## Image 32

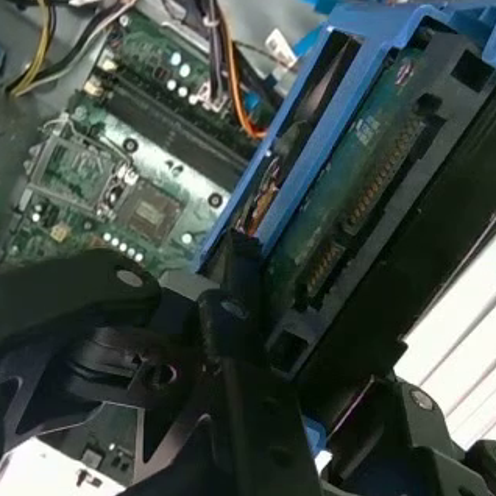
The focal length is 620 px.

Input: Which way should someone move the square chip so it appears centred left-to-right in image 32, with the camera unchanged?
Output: Right.
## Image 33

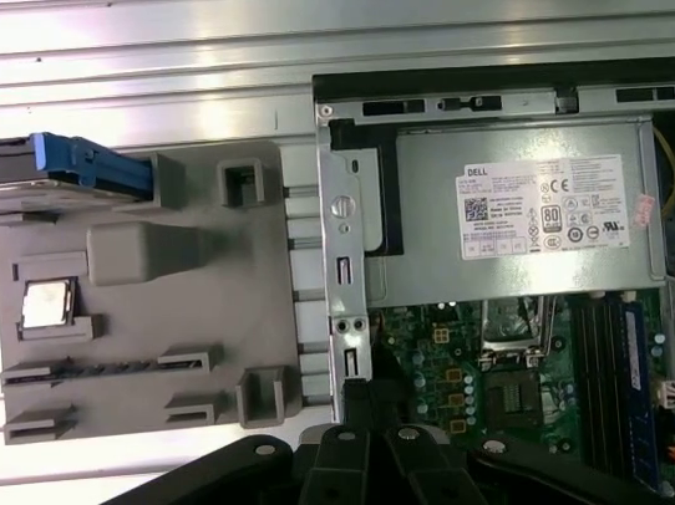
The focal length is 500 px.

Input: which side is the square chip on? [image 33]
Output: Right.
